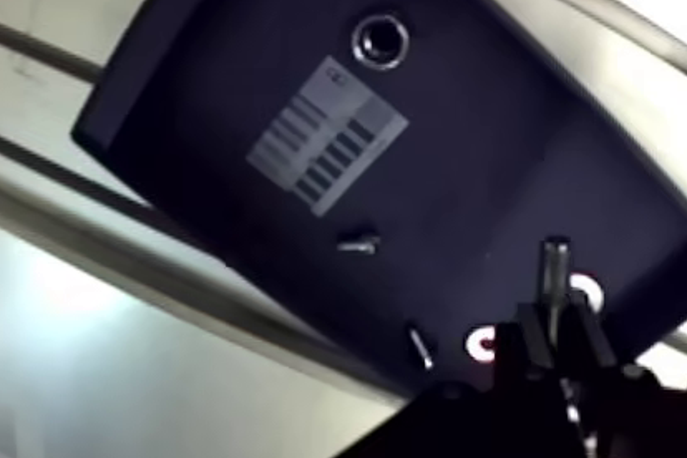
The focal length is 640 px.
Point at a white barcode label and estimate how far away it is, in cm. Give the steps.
Position in the image: (326, 136)
Edge pixels: (286, 106), (364, 171)
Size in the image = sqrt((364 - 286)^2 + (171 - 106)^2) = 102 px
True size: about 3.6 cm
Depth = focal length * true size / size in the image = 640 * 3.6 / 102 = 22.6 cm
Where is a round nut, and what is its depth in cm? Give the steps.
Position in the image: (385, 38)
Edge pixels: (352, 42), (409, 42)
Size in the image = 409 - 352 = 57 px
True size: about 1.8 cm
Depth = focal length * true size / size in the image = 640 * 1.8 / 57 = 20.2 cm
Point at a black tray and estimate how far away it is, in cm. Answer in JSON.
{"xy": [488, 148], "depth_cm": 21.6}
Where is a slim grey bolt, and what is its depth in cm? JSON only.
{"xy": [555, 269], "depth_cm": 17.0}
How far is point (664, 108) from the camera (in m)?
0.210
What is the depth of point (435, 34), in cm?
19.6
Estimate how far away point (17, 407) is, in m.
0.295
